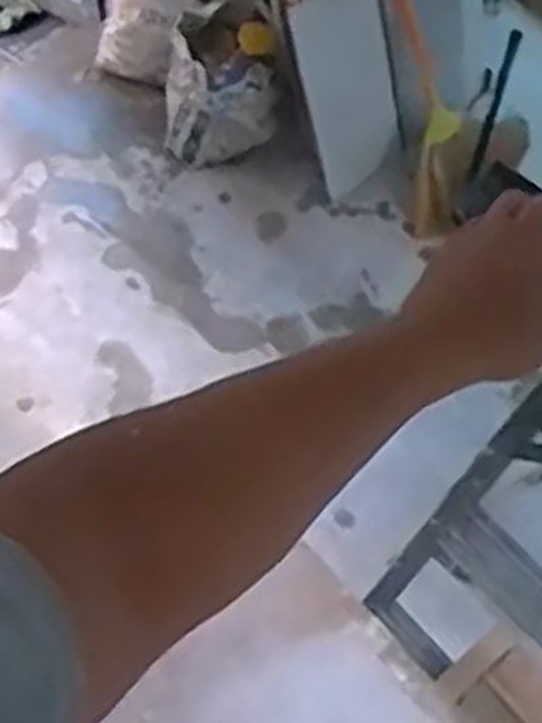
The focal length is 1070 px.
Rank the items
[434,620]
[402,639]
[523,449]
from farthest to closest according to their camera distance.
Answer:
[434,620] > [402,639] > [523,449]

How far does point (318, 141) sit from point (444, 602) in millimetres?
1196

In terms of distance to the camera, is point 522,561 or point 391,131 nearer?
point 522,561

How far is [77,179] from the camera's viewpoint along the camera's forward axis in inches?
109.13

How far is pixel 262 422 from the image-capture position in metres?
0.508

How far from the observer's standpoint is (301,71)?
2.658m

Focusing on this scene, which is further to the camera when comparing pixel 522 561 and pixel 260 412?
pixel 522 561

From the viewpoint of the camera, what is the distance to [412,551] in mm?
1348

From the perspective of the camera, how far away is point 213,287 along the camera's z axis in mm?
2678

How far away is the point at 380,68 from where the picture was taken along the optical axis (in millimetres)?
2687

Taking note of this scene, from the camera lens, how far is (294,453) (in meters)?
0.515

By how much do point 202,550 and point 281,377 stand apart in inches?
3.73

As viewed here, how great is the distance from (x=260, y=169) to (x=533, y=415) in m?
1.873

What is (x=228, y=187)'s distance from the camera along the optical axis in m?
2.830

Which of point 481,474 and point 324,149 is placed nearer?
point 481,474

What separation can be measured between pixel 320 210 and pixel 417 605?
103.5cm

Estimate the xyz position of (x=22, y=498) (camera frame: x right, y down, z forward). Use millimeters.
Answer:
(-96, 53, 428)

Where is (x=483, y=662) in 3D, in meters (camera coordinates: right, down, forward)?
(0.283, 0.398, 1.432)

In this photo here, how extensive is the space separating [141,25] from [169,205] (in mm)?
483

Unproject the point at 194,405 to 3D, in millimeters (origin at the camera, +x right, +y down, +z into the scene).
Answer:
(-34, 20, 488)

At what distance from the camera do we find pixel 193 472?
1.566 feet

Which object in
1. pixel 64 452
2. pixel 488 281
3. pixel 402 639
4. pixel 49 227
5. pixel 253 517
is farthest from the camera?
pixel 49 227

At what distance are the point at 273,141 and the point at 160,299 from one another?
52.4cm
